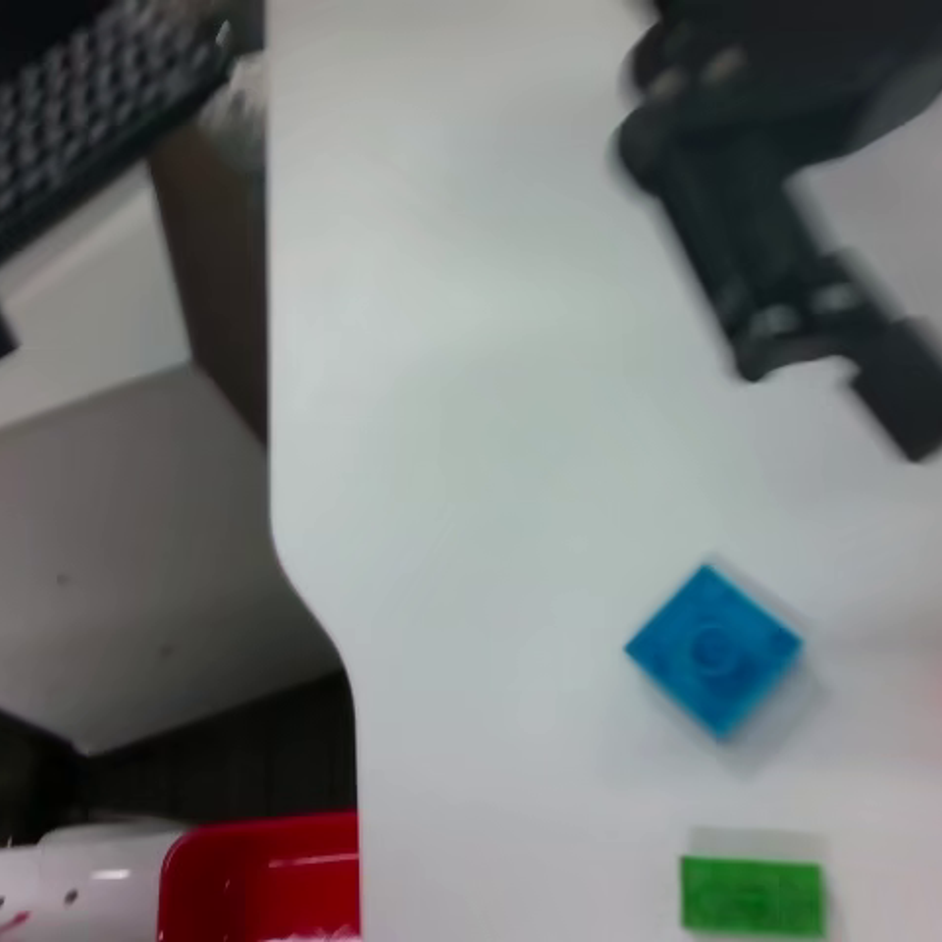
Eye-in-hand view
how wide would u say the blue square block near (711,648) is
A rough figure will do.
3 cm
